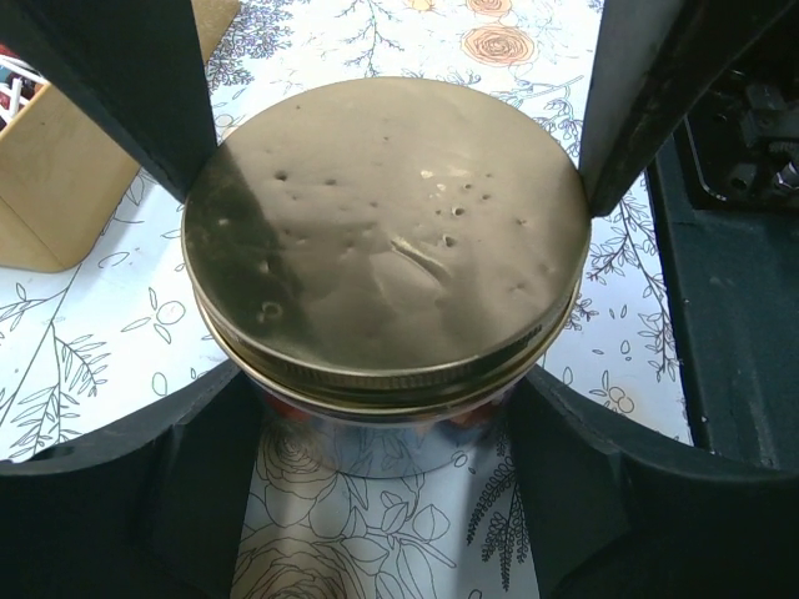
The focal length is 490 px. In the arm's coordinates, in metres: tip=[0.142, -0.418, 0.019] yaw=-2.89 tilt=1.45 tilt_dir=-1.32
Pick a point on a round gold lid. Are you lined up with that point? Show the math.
Round gold lid: at (387, 227)
Where the gripper would land, going straight down: (385, 363)
Gap right in the picture ≈ 0.000 m
Gap up in the picture ≈ -0.002 m
Picture right, in the arm's axes = (cos(yaw), sin(yaw)) = (cos(-2.89), sin(-2.89)) = (-0.969, -0.249)
Picture up, in the arm's axes = (-sin(yaw), cos(yaw)) = (0.249, -0.969)
Move = gap right * picture right + gap up * picture up = 0.000 * (-0.969, -0.249) + (-0.002) * (0.249, -0.969) = (0.000, 0.002) m
Goal = tip + move = (0.142, -0.418) + (0.000, 0.002) = (0.142, -0.416) m
Distance to move = sqrt(0.000^2 + 0.002^2) = 0.002 m
Lined up (within 0.02 m)? 0.002 < 0.02, so yes
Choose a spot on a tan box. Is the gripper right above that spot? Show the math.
Tan box: at (65, 174)
Where the gripper would land, going straight down: (385, 363)
Gap right in the picture ≈ -0.106 m
Gap up in the picture ≈ 0.056 m
Picture right, in the arm's axes = (cos(yaw), sin(yaw)) = (cos(-2.89), sin(-2.89)) = (-0.969, -0.249)
Picture up, in the arm's axes = (-sin(yaw), cos(yaw)) = (0.249, -0.969)
Move = gap right * picture right + gap up * picture up = -0.106 * (-0.969, -0.249) + 0.056 * (0.249, -0.969) = (0.117, -0.028) m
Goal = tip + move = (0.142, -0.418) + (0.117, -0.028) = (0.259, -0.446) m
Distance to move = sqrt(0.117^2 + (-0.028)^2) = 0.120 m
Lined up (within 0.02 m)? 0.120 >= 0.02, so no
